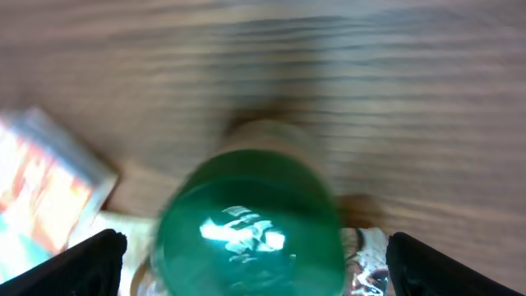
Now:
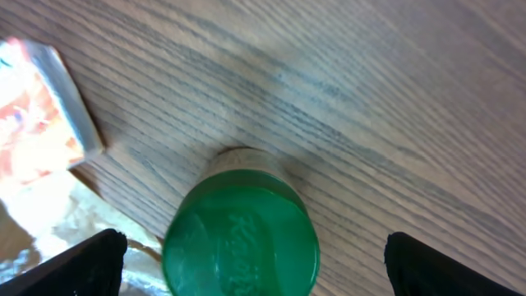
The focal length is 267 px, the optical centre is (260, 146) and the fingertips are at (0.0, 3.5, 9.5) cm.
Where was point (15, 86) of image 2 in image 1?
[9, 163]
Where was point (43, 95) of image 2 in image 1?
[33, 154]
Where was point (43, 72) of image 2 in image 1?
[24, 134]
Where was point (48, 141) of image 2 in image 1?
[56, 191]
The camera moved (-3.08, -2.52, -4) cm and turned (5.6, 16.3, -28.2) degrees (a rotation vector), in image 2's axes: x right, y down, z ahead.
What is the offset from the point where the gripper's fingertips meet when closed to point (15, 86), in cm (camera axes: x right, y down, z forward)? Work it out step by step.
Match in image 1: (9, 163)
Lens distortion: small
With the camera's turn undone = (9, 163) rotated by (-5.6, -16.3, 28.2) degrees = (-156, 8)
Parallax in x = -156 − 15 = -171 px
Pixels from centre = -156 − 260 = -416 px
Depth = (focal length × move right − pixels from centre × move ahead) / parallax = (267 × (-3.08) − (-416) × (-4)) / (-171) = (-822.36 − 1664) / (-171) = -2486.36 / (-171) = 14.5 cm
Right of the camera ≈ -13.5 cm
Down from the camera ≈ -3.3 cm
Offset = (right, down, depth) − fingertips = (-13.5, -3.3, 14.5) − (0.0, 3.5, 9.5) = (-13.5, -6.8, 5.0) cm
Would the fingertips close on that exact spot? no
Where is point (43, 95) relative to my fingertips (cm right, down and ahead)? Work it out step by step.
Match in image 1: (33, 154)
Lens distortion: small
With the camera's turn undone = (33, 154) rotated by (-5.6, -16.3, 28.2) degrees = (-108, 18)
Parallax in x = -108 − 43 = -151 px
Pixels from centre = -108 − 260 = -368 px
Depth = (focal length × move right − pixels from centre × move ahead) / parallax = (267 × (-3.08) − (-368) × (-4)) / (-151) = (-822.36 − 1472) / (-151) = -2294.36 / (-151) = 15.2 cm
Right of the camera = (x − centre x) × depth / focal length = (43 − 260) × 15.2 / 267 = -12.4 cm
Down from the camera = (y − centre y) × depth / focal length = (95 − 146) × 15.2 / 267 = -2.9 cm
Offset = (right, down, depth) − fingertips = (-12.4, -2.9, 15.2) − (0.0, 3.5, 9.5) = (-12.4, -6.4, 5.7) cm
Would the fingertips close on that exact spot? no
